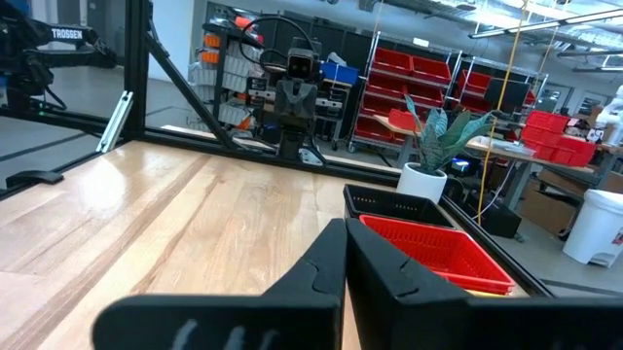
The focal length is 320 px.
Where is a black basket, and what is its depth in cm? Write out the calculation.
Location: (368, 200)
Endpoints: (345, 199), (446, 218)
Span in the image = √((446 − 345)² + (218 − 199)²) = 103 px
Real span ≈ 16.4 cm
Distance from the camera = focal length × real span / span in the image = 320 × 16.4 / 103 = 51.0 cm
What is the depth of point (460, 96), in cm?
428.0
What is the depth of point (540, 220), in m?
3.268
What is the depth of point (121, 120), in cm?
64.7
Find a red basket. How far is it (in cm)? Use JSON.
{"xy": [444, 249], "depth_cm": 42.0}
